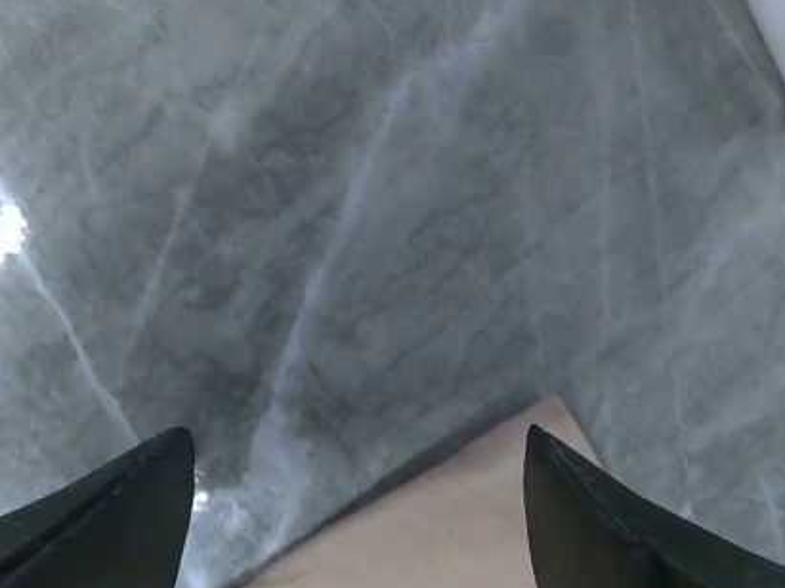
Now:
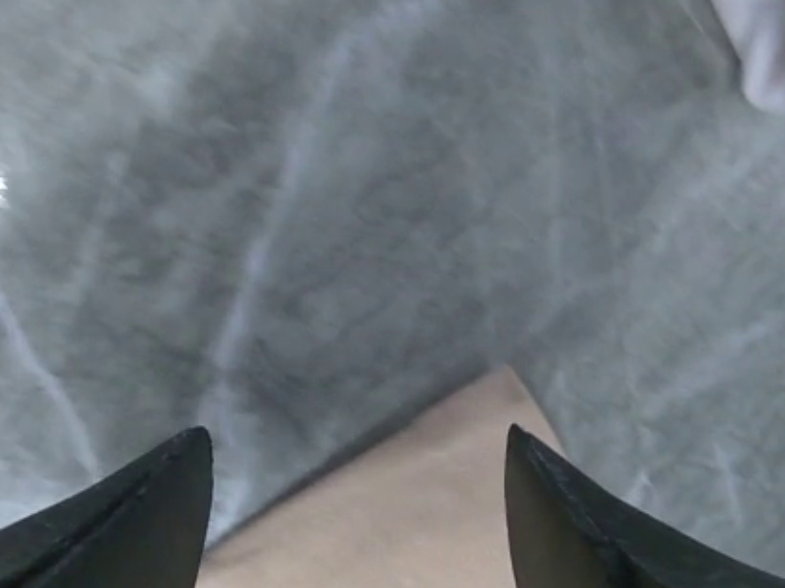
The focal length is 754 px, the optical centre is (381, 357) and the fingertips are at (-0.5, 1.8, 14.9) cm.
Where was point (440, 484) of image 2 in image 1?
[486, 509]
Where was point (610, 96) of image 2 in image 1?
[663, 133]
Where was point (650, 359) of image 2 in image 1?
[697, 392]
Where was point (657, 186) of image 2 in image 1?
[708, 221]
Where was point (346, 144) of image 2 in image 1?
[404, 178]
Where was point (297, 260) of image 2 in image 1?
[352, 289]
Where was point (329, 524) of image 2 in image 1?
[375, 547]
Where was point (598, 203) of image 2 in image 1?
[649, 238]
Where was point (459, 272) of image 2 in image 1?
[510, 303]
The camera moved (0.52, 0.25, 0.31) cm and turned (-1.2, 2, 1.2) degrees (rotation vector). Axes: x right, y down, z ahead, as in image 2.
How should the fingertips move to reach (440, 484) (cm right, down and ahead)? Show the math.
Match in image 1: (486, 509)
Lens distortion: small
Corrected for the turn = (486, 509) rotated by (1.2, -2, -1.2) degrees = (462, 490)
Shift in x = 462 - 440 = 22 px
Pixels from centre = 462 - 381 = 81 px
Depth = (focal length * move right - pixels from centre * move ahead) / shift = (754 * 0.52 - 81 * 0.31) / 22 = (392.08 - 25.11) / 22 = 366.97 / 22 = 16.7 cm
Right of the camera = (x - centre x) * depth / focal length = (440 - 381) * 16.7 / 754 = 1.3 cm
Down from the camera = (y - centre y) * depth / focal length = (484 - 357) * 16.7 / 754 = 2.8 cm
Offset = (right, down, depth) - fingertips = (1.3, 2.8, 16.7) - (-0.5, 1.8, 14.9) = (1.8, 1.0, 1.8) cm
Between the fingers? no
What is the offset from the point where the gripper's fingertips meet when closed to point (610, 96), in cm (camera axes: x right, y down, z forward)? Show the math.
Match in image 1: (663, 133)
Lens distortion: small
Corrected for the turn = (663, 133) rotated by (1.2, -2, -1.2) degrees = (630, 113)
Shift in x = 630 - 610 = 20 px
Pixels from centre = 630 - 381 = 249 px
Depth = (focal length * move right - pixels from centre * move ahead) / shift = (754 * 0.52 - 249 * 0.31) / 20 = (392.08 - 77.19) / 20 = 314.89 / 20 = 15.7 cm
Right of the camera = (x - centre x) * depth / focal length = (610 - 381) * 15.7 / 754 = 4.8 cm
Down from the camera = (y - centre y) * depth / focal length = (96 - 357) * 15.7 / 754 = -5.4 cm
Offset = (right, down, depth) - fingertips = (4.8, -5.4, 15.7) - (-0.5, 1.8, 14.9) = (5.3, -7.2, 0.8) cm
Between the fingers? no
